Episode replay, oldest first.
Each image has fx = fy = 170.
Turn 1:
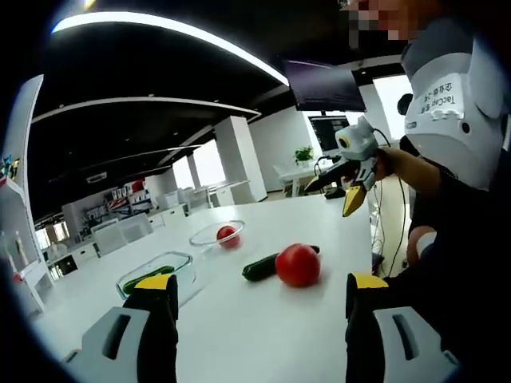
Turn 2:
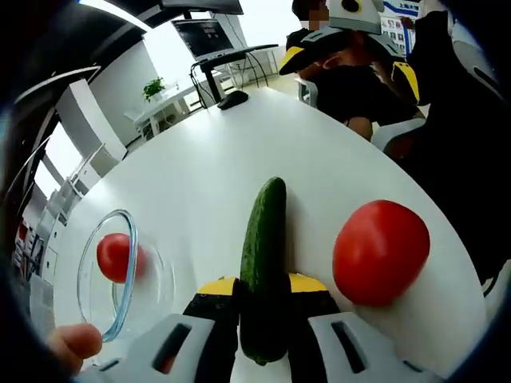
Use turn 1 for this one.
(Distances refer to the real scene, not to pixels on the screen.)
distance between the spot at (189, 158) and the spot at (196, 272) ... 5.82 m
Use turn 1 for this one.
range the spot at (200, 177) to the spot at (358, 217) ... 5.79 m
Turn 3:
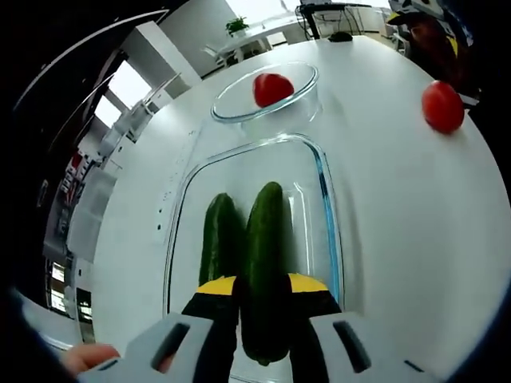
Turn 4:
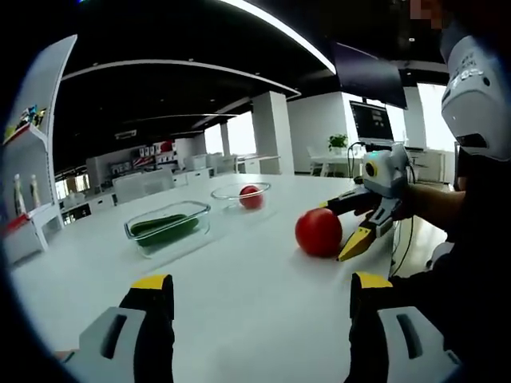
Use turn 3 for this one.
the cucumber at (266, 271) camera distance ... 0.10 m
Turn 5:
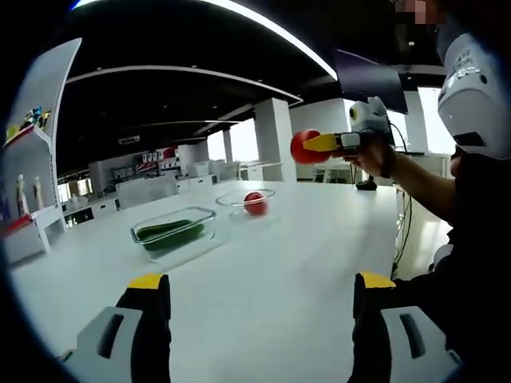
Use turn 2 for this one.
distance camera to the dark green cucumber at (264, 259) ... 0.11 m
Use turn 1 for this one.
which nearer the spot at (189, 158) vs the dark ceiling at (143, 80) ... The dark ceiling at (143, 80)
